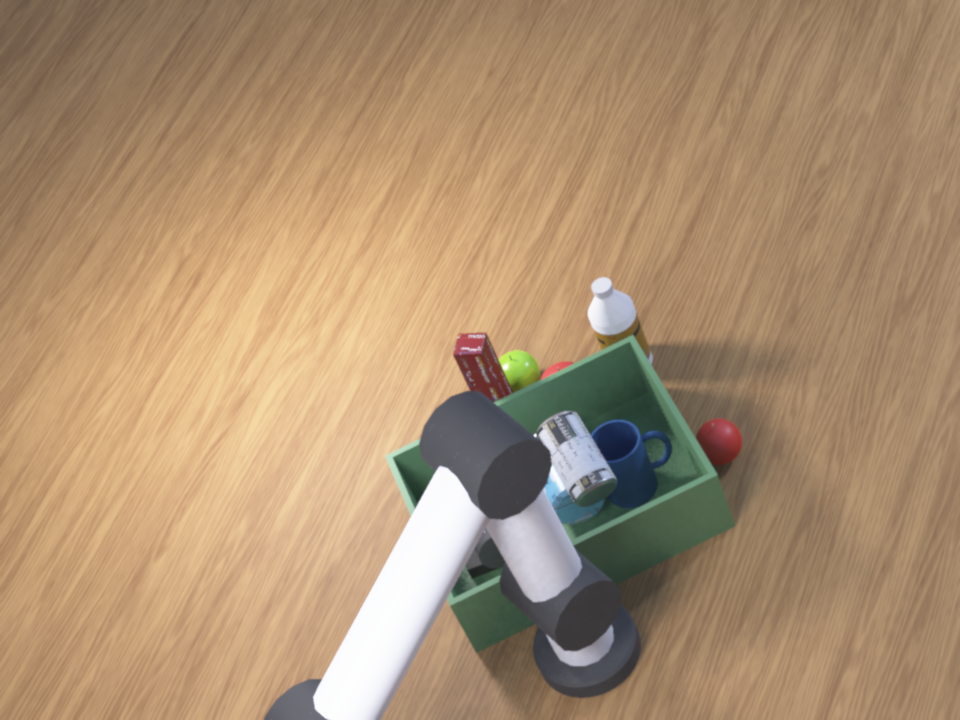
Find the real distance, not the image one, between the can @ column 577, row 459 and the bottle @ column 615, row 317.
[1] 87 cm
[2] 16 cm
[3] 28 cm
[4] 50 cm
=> 3
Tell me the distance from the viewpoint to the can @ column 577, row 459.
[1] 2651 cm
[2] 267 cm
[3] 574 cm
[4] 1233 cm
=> 2
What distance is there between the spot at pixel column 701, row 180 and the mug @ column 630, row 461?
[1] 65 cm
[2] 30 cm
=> 1
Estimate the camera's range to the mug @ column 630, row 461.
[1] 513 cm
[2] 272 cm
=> 2
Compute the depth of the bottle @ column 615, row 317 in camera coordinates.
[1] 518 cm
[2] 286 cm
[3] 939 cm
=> 2
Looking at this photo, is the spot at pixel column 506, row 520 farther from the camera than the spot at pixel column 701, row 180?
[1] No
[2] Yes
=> 1
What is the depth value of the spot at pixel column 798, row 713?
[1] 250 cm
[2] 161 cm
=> 1
